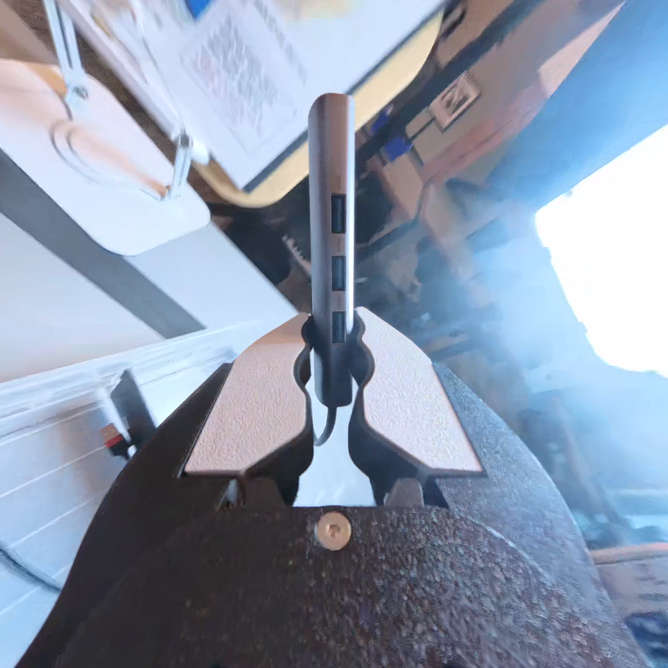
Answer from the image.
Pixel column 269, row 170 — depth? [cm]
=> 25.2
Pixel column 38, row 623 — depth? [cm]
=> 19.1
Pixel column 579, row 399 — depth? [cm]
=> 210.9
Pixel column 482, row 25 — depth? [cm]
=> 200.9
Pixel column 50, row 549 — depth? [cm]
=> 20.6
